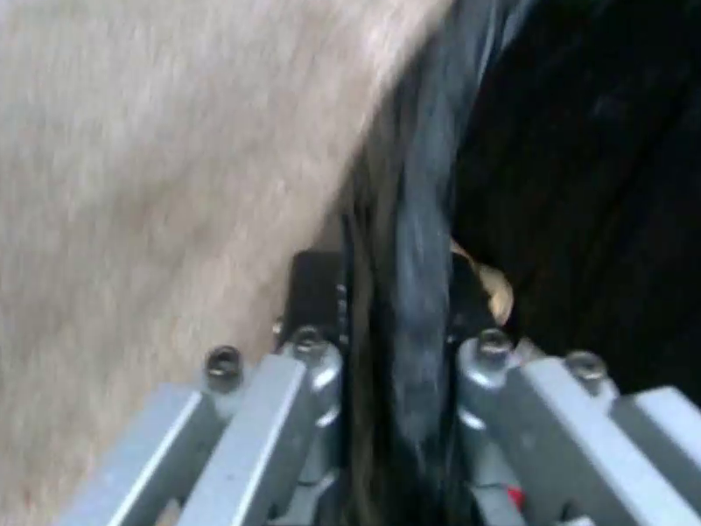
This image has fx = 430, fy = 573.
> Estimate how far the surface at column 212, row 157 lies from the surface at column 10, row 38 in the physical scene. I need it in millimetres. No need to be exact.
approximately 159 millimeters
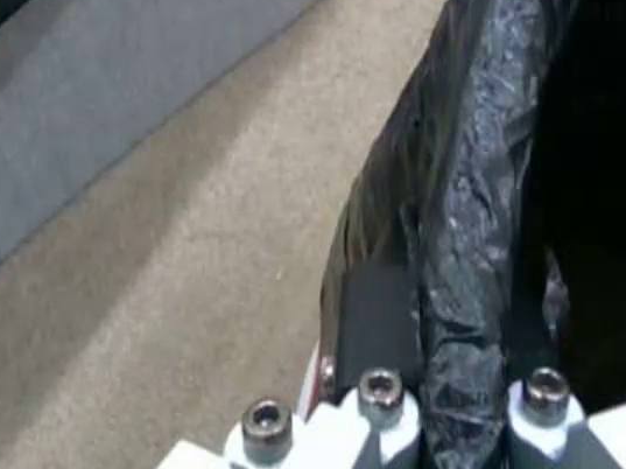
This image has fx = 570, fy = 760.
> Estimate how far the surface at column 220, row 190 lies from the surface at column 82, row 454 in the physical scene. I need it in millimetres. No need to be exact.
approximately 213 millimeters
